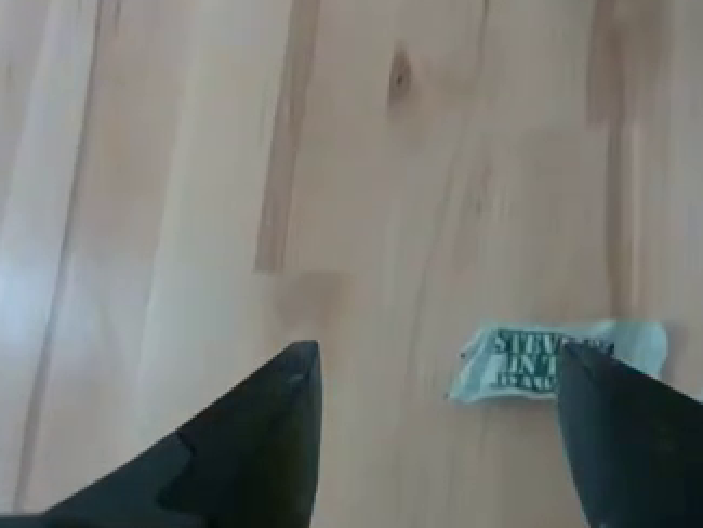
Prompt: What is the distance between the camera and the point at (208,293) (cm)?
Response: It's about 25 centimetres away.

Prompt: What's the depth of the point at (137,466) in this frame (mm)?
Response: It's roughly 68 millimetres from the lens.

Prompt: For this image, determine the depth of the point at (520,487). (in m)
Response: The camera is 0.19 metres from the point at (520,487).

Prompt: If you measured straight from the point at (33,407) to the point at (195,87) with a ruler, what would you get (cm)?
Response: 14 centimetres or so.

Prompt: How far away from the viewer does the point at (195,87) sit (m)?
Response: The point at (195,87) sits about 0.27 metres away.

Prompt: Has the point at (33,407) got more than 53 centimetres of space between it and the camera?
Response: no

